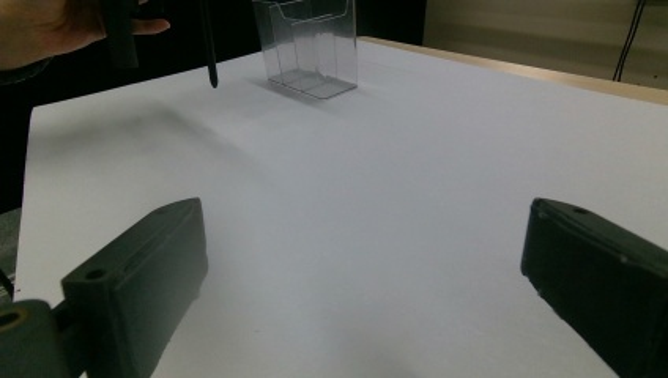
**Question:** farther from camera: point [152, 115] or point [602, 109]?
**Answer:** Point [152, 115]

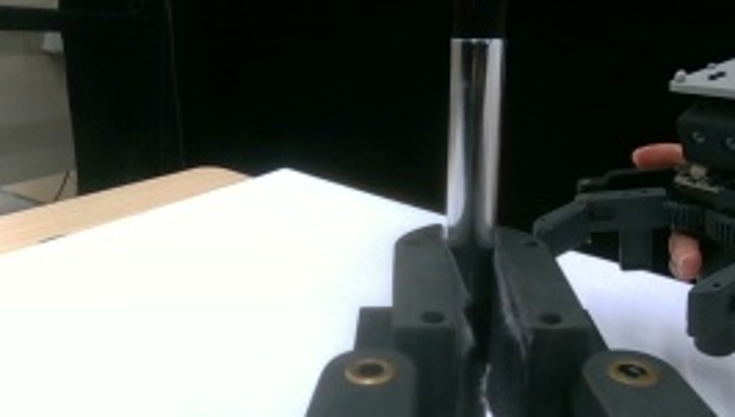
**Question:** farther from camera: point [487, 6] or point [109, 59]?
**Answer:** Point [109, 59]

